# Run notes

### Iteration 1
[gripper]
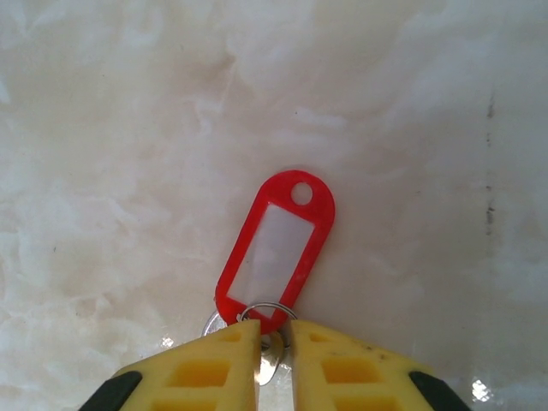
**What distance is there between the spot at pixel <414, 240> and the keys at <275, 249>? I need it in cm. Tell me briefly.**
3.7 cm

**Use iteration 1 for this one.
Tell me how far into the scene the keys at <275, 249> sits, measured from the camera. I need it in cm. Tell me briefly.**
That's 9.5 cm.


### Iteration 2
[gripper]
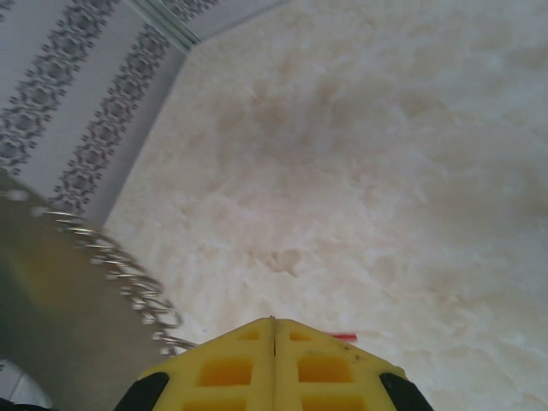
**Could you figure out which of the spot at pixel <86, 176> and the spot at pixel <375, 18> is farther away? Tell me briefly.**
The spot at pixel <86, 176>, I'd say.

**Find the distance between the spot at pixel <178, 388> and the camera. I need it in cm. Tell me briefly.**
Estimated at 6.0 cm.

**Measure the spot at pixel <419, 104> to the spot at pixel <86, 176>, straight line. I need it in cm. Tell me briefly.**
Roughly 67.4 cm.


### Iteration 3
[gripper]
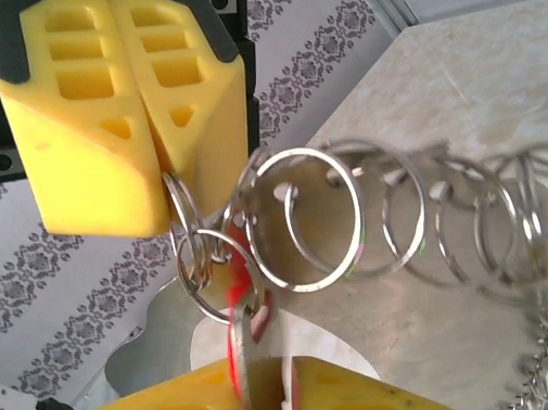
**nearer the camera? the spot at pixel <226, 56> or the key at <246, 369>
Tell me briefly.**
The key at <246, 369> sits closer.

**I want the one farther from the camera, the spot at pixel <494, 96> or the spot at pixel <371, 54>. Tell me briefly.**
The spot at pixel <371, 54> lies farther out.

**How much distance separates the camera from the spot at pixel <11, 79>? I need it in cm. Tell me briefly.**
Looks like 8.1 cm.

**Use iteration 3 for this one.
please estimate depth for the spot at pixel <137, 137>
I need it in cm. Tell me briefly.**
Estimated at 7.7 cm.

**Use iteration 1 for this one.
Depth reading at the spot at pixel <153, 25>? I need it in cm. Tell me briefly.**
The depth is 10.0 cm.


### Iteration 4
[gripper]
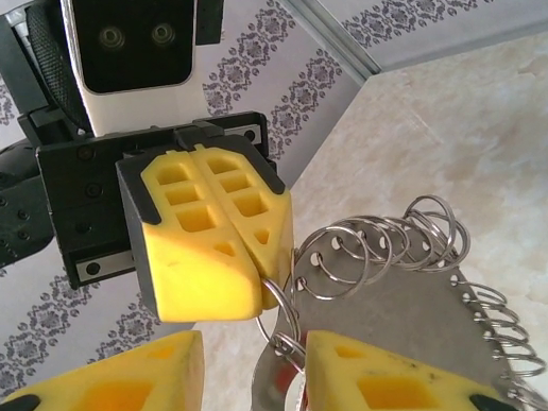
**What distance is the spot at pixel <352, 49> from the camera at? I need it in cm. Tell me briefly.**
That's 81.4 cm.

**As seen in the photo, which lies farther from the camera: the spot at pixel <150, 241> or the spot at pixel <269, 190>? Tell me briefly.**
Looks like the spot at pixel <269, 190>.

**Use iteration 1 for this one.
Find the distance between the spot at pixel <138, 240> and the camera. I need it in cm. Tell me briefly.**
10.9 cm, roughly.

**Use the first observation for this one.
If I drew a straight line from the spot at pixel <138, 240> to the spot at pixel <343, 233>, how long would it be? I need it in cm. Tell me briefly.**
About 6.5 cm, straight-line.


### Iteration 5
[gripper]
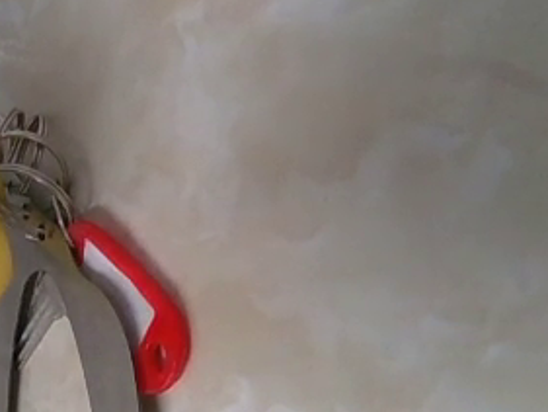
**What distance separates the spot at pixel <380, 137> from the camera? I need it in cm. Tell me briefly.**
12.4 cm.

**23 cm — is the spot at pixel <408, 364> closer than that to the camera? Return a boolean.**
true

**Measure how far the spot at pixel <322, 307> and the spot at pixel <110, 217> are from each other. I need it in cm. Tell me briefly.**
approx 6.7 cm

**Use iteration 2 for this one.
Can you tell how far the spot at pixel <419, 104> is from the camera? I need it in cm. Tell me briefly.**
Somewhere near 31.7 cm.

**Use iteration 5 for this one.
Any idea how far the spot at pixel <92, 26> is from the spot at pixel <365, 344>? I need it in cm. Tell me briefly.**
About 10.6 cm apart.

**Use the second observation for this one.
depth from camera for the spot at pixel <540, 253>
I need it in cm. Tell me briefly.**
Approximately 21.1 cm.

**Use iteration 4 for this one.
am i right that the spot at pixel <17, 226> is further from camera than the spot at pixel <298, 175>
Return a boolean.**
false

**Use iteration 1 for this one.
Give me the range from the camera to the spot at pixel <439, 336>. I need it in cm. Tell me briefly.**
I'd say 8.6 cm.

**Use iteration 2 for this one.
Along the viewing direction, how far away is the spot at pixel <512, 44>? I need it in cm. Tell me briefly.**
Estimated at 28.0 cm.

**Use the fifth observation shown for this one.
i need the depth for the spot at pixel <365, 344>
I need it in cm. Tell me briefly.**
12.5 cm from the camera.

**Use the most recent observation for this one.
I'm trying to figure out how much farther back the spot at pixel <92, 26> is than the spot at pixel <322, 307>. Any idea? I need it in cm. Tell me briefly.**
My estimate is 5.3 cm.

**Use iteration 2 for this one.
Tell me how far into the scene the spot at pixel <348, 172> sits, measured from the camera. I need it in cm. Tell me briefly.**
Around 33.9 cm.

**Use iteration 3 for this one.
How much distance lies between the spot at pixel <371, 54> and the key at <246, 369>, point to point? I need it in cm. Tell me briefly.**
Best guess: 80.2 cm.

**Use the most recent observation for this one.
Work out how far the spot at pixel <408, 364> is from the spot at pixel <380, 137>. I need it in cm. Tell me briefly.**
That's roughly 3.5 cm.

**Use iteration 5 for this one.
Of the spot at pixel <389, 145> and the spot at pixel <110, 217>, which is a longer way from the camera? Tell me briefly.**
The spot at pixel <110, 217>, I'd say.

